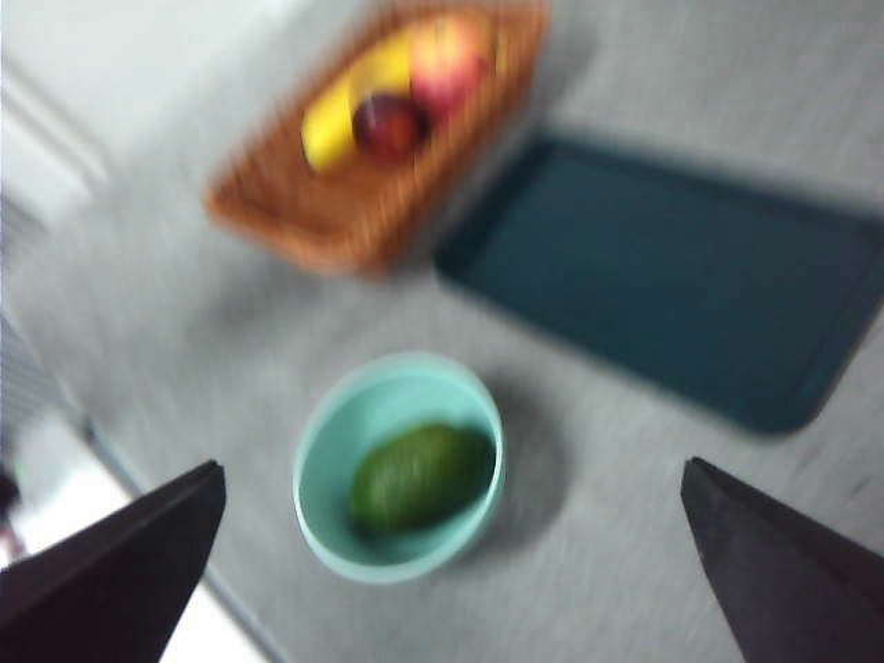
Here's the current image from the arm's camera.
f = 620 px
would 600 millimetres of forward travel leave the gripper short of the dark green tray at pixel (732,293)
no
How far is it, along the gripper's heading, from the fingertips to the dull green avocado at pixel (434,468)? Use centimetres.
18.2 centimetres
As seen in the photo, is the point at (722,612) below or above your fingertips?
below
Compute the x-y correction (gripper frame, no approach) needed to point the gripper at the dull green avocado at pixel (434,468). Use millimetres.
left: 11 millimetres, down: 120 millimetres
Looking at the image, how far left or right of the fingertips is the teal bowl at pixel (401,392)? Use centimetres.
left: 3.1 centimetres
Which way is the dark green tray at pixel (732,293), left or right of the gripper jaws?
right
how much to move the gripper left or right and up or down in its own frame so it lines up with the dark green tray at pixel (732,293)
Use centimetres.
right: 16.8 centimetres, down: 4.4 centimetres
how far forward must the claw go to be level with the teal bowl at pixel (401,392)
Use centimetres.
22.7 centimetres
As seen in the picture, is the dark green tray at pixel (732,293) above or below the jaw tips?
above
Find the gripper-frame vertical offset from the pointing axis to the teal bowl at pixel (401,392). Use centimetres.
down: 9.7 centimetres
